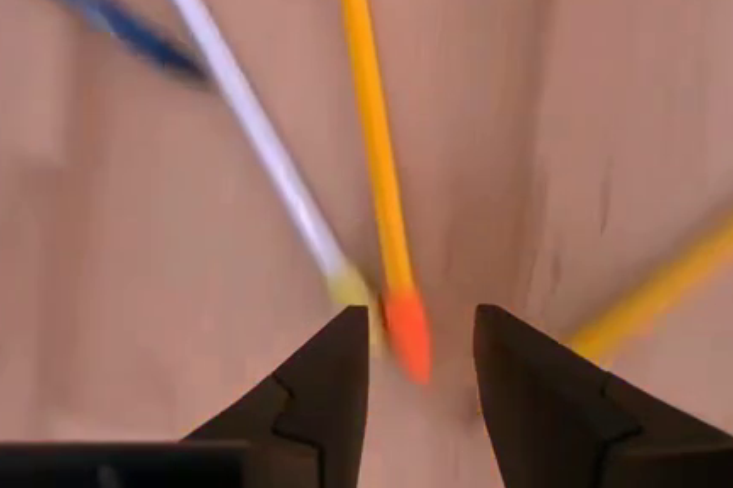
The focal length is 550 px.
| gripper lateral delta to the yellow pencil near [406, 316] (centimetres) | left: 0.3 |
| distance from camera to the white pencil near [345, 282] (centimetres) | 14.9 |
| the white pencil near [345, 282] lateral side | left |
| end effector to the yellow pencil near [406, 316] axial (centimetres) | 3.4 |
